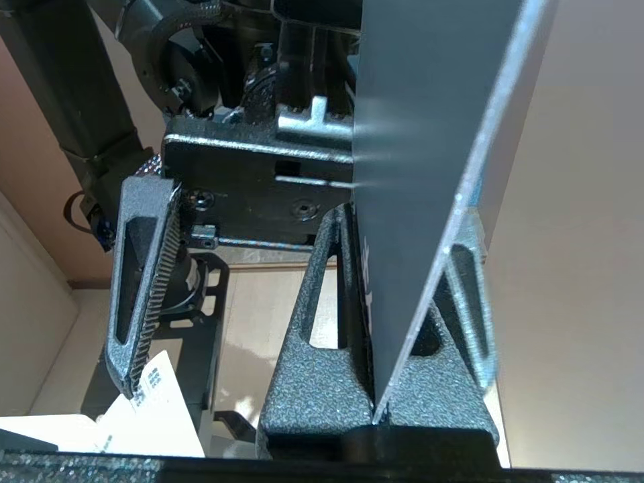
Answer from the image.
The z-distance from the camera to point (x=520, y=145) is 89.3cm.
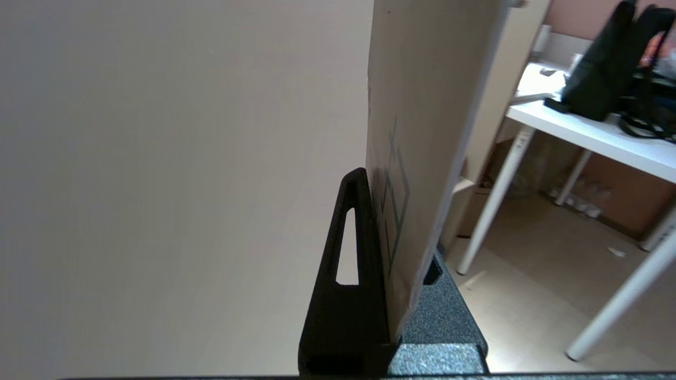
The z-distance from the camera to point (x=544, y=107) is 111.4cm.
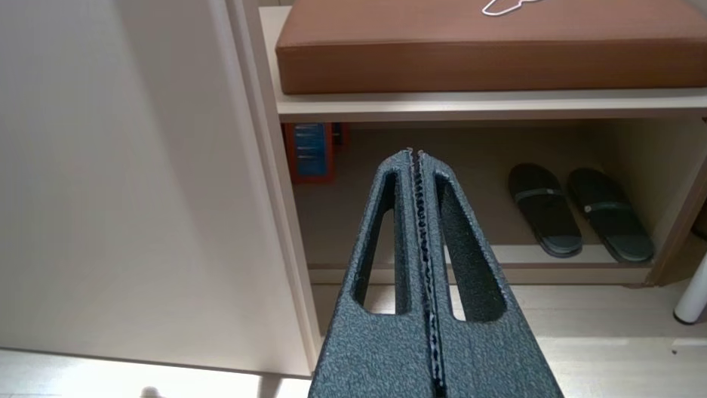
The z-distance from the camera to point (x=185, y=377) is 89.4cm.
